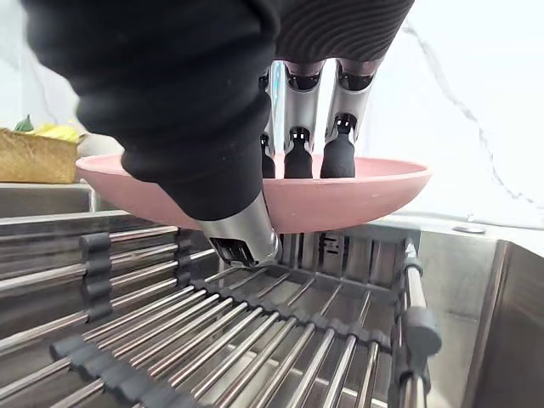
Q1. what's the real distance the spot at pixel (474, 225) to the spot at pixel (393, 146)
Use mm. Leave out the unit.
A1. 165

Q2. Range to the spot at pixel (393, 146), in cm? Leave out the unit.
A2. 42.5

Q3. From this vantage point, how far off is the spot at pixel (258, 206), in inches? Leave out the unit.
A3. 3.1

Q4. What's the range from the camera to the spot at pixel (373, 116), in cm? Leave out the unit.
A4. 44.5

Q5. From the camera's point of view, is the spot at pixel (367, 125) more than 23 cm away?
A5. yes

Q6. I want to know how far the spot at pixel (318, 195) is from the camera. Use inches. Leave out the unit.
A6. 3.3

